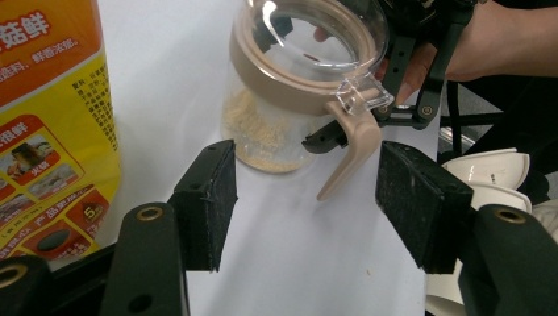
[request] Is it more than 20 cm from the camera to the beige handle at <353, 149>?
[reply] no
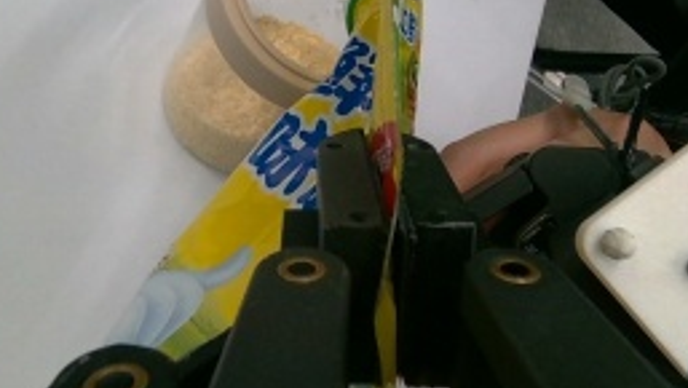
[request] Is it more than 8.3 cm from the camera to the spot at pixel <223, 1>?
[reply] yes
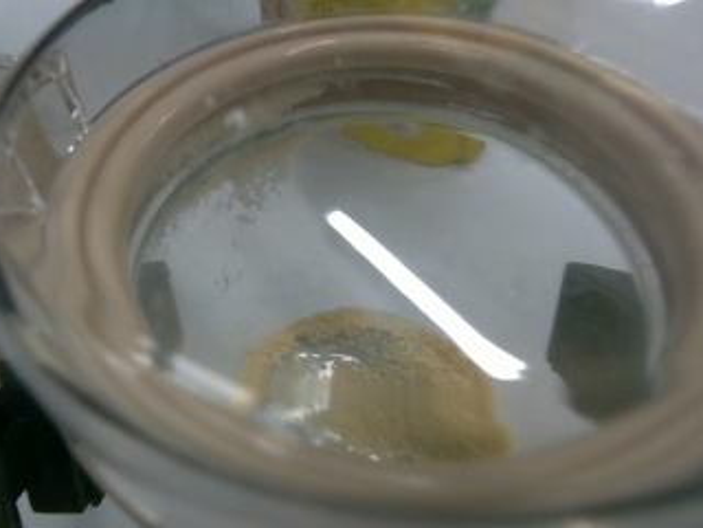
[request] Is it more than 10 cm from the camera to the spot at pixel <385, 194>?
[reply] yes
